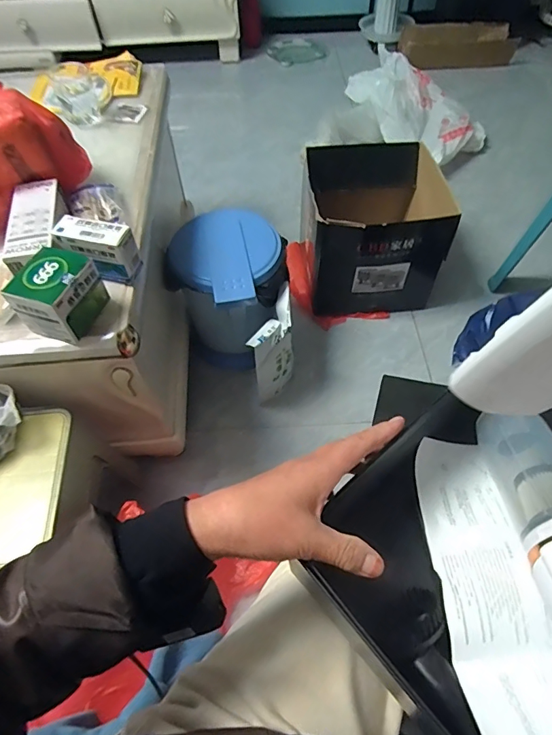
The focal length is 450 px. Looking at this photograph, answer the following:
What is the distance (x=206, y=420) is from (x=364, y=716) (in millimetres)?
705

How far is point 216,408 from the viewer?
1052 millimetres

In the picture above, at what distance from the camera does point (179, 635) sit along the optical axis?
1.110 ft

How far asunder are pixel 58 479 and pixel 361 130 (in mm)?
1501

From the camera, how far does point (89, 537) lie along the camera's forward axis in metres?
0.304

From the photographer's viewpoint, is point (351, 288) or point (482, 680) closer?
point (482, 680)

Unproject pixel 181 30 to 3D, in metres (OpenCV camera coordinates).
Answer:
(-0.423, -1.504, 2.016)

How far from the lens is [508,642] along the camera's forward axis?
1.165 ft

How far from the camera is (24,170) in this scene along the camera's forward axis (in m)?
0.670

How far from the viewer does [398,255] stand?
1041 mm

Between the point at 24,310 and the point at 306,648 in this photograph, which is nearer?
the point at 306,648

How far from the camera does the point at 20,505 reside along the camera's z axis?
2.083ft

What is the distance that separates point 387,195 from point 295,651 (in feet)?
3.857

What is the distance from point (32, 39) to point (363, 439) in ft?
7.622

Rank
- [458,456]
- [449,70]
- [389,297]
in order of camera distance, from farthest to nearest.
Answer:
[449,70] → [389,297] → [458,456]

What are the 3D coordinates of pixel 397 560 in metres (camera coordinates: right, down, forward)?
(0.108, 0.172, 0.403)

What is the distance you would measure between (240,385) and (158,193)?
456mm

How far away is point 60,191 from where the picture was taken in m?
0.694

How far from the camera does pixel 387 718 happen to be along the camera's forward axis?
410 millimetres

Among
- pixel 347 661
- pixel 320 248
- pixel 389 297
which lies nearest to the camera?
pixel 347 661

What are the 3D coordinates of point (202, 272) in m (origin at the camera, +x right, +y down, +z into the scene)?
(-0.146, -0.190, 0.906)

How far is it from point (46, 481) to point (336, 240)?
0.736 meters

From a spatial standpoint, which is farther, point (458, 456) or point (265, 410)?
point (265, 410)
